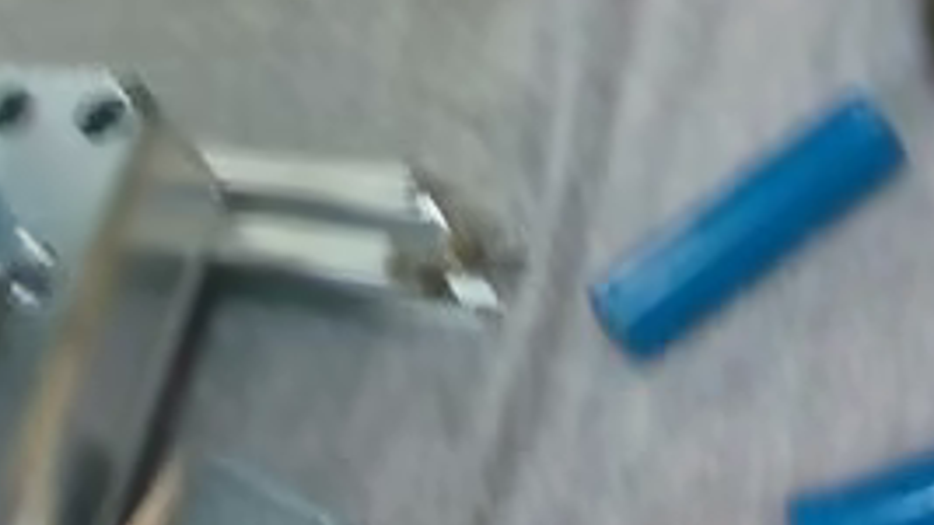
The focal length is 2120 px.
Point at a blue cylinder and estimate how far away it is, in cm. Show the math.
Pixel: (802, 187)
Edge pixels: (606, 330), (887, 123)
Span in pixels = √((887 - 606)² + (330 - 123)²) = 349 px
Real span ≈ 6.6 cm
Distance from the camera = focal length × real span / span in pixels = 2120 × 6.6 / 349 = 40.1 cm
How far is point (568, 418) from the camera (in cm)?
41.2
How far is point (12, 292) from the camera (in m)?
0.403
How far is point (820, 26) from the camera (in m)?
0.434
